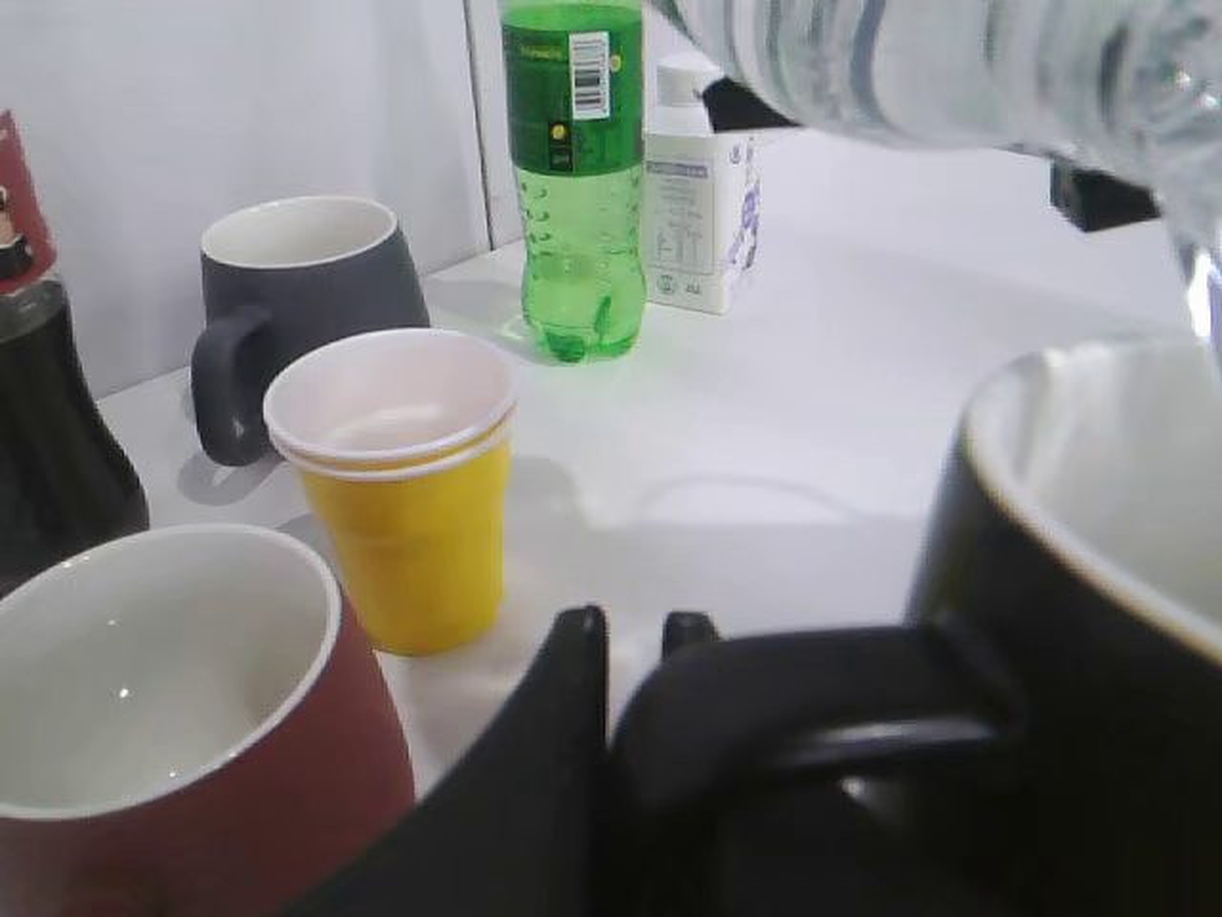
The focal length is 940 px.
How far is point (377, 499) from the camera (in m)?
0.251
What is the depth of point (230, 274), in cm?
35.2
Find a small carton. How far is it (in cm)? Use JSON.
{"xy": [699, 182], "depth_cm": 46.4}
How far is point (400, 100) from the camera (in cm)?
50.7
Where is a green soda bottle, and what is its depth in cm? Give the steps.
Location: (571, 170)
Edge pixels: (517, 180), (639, 179)
Size in pixels = sqrt((639 - 517)^2 + (180 - 179)^2) = 122 px
True size: about 5.4 cm
Depth = focal length * true size / size in pixels = 940 * 5.4 / 122 = 41.6 cm
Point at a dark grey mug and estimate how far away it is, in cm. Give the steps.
Location: (294, 306)
Edge pixels: (193, 351), (421, 286)
Size in pixels = sqrt((421 - 193)^2 + (351 - 286)^2) = 237 px
True size: about 9.5 cm
Depth = focal length * true size / size in pixels = 940 * 9.5 / 237 = 37.7 cm
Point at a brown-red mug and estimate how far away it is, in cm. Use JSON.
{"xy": [170, 726], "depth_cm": 22.5}
